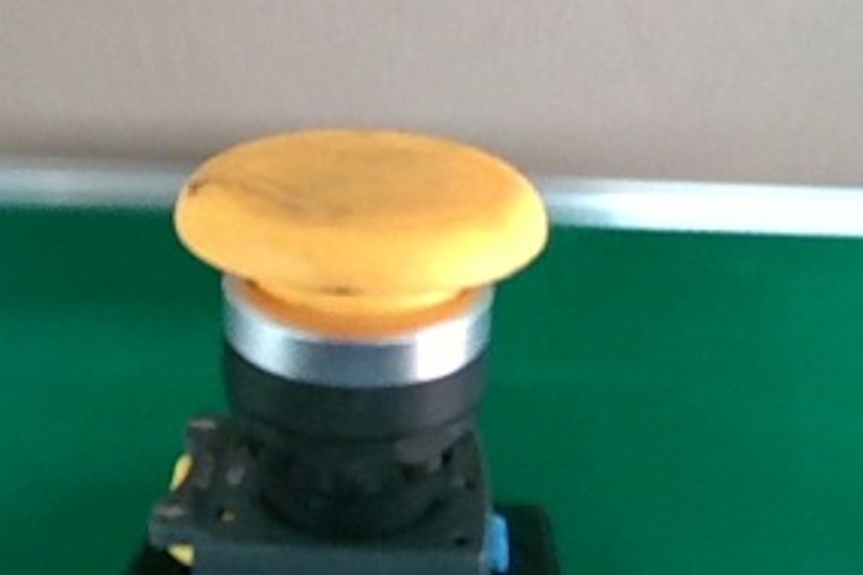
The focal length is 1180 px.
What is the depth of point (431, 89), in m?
0.247
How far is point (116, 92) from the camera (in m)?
0.248
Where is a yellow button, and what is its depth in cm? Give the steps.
Position in the image: (364, 234)
Opposite edges: (180, 233), (546, 233)
Size in pixels = 546 - 180 = 366 px
Real size ≈ 3.7 cm
Distance = focal length × real size / size in pixels = 1180 × 3.7 / 366 = 11.9 cm
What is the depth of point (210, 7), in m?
0.245
